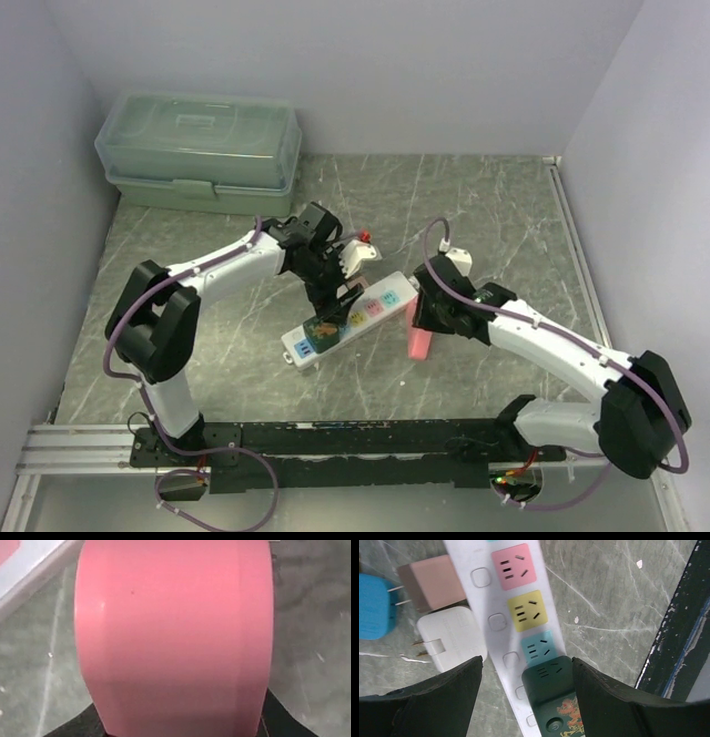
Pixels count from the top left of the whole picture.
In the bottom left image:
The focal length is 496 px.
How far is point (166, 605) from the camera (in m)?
0.08
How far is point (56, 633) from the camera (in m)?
0.23
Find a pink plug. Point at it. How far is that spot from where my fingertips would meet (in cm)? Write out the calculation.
Where the fingertips would meet: at (193, 689), depth: about 14.9 cm
Pink plug: at (175, 617), depth: about 8.3 cm
Forward = object depth - fingertip depth = 8.3 - 14.9 = -6.6 cm
Right of the fingertips: about -0.1 cm
Down from the fingertips: about -2.0 cm
Distance = sqrt(forward^2 + right^2 + down^2) = sqrt((-6.6)^2 + (-0.1)^2 + (-2.0)^2) = 6.9 cm
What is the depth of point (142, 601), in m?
0.08
